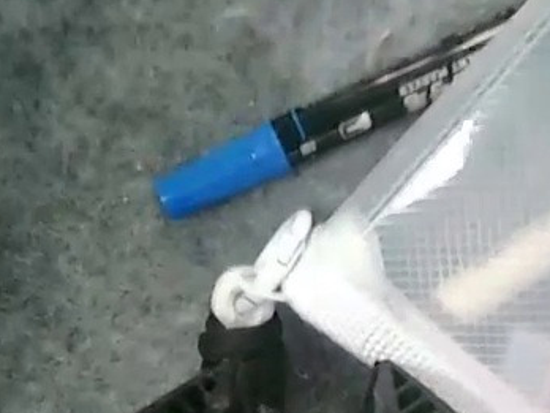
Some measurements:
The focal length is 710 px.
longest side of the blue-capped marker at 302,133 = 6.5 centimeters
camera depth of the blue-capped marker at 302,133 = 13.4 centimeters
